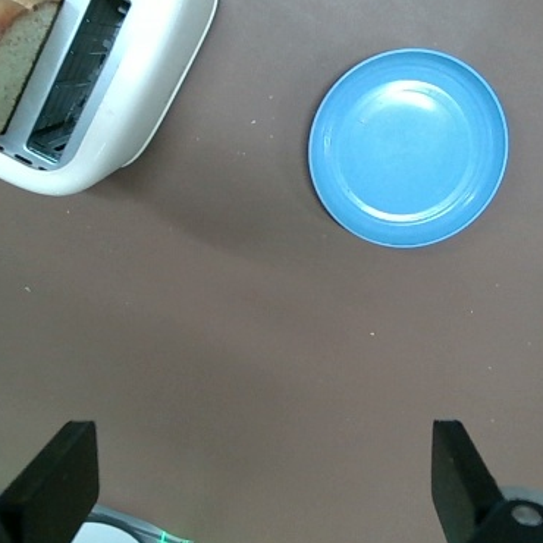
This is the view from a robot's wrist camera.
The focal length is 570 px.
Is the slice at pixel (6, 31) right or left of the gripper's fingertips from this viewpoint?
left

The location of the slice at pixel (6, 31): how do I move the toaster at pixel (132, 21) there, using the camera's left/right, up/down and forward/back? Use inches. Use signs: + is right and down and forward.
(-2.2, 1.1, -2.4)

